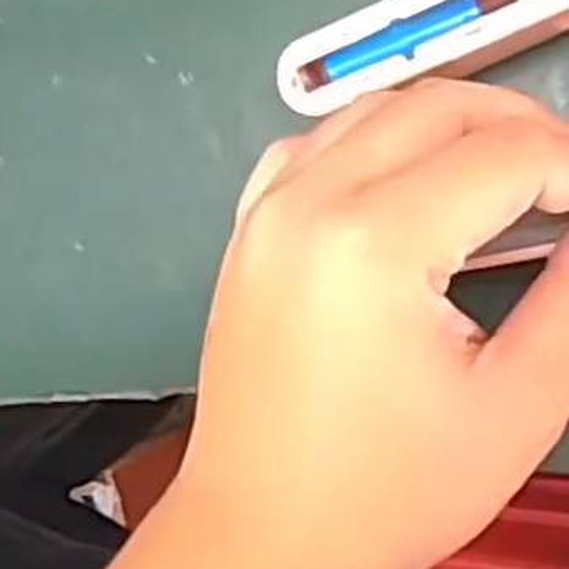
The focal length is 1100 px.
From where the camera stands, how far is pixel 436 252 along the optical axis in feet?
0.789

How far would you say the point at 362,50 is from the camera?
1.019 feet

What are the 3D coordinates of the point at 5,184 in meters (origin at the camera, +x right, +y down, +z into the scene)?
(-0.091, -0.034, 0.375)

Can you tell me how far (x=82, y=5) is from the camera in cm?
36.4

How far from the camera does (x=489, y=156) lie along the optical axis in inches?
9.78

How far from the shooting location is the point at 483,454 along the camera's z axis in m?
0.260

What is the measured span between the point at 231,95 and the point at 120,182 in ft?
0.151

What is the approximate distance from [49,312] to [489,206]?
0.577 ft

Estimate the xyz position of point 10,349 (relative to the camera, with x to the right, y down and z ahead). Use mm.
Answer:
(-88, 20, 376)

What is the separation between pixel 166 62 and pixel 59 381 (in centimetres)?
10.8

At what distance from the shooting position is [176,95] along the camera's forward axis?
35.8 centimetres

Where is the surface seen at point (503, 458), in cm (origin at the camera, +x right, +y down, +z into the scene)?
(5.2, 4.1, 26.2)

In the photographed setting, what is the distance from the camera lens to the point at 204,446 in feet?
0.914

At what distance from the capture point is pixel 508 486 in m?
0.267

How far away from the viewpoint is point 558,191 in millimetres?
254
